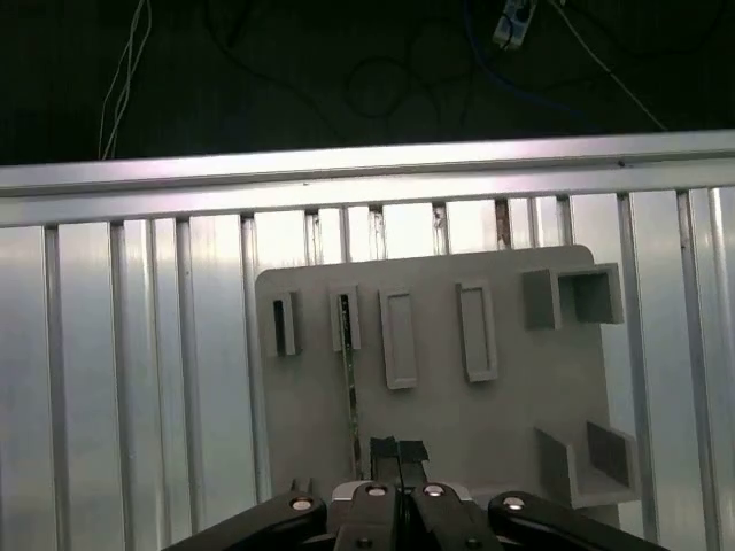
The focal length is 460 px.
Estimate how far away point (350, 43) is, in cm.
113.0
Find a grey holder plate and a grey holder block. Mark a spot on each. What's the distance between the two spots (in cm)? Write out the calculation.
Grey holder plate: at (478, 347), depth ≈ 26.6 cm
Grey holder block: at (586, 293), depth ≈ 26.6 cm
Difference in the image plane ≈ 7.1 cm
Depth difference = 26.6 − 26.6 = 0.0 cm
Distance = √(difference in the image plane² + depth difference²) = √(7.1² + 0.0²) = 7.1 cm
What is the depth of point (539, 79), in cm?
114.7
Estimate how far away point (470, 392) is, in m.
0.273
